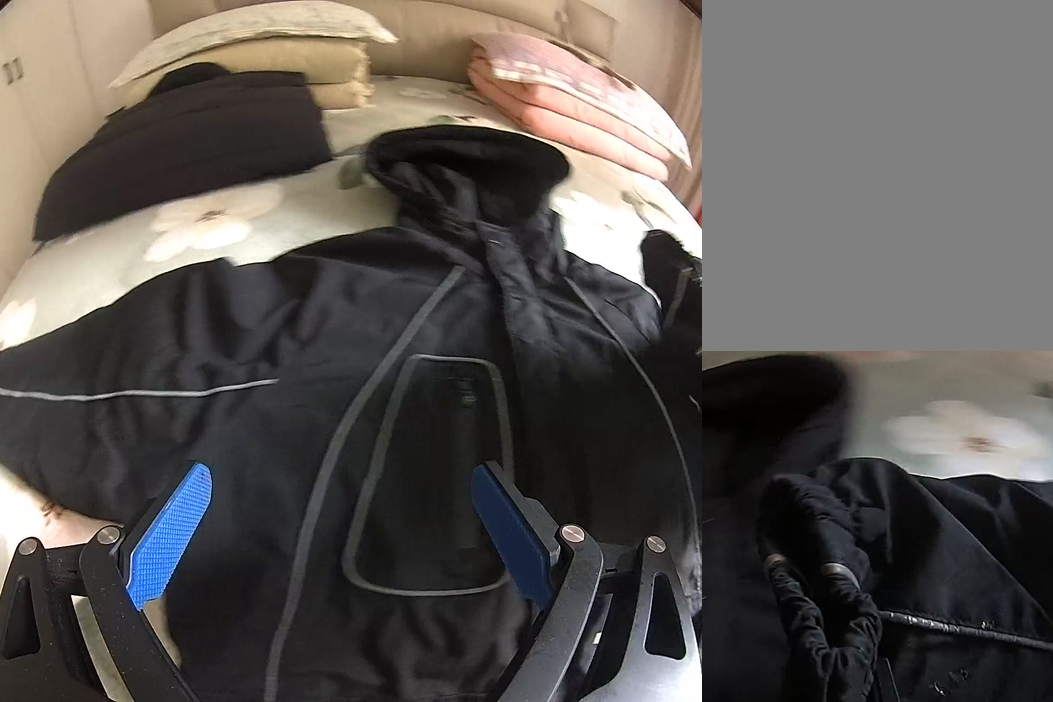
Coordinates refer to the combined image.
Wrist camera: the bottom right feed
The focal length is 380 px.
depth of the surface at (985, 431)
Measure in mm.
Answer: 407 mm
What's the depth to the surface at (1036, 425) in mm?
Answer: 431 mm
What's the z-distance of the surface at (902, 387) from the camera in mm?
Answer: 469 mm
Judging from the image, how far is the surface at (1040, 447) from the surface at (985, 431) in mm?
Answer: 65 mm
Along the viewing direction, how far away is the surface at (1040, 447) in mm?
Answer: 396 mm
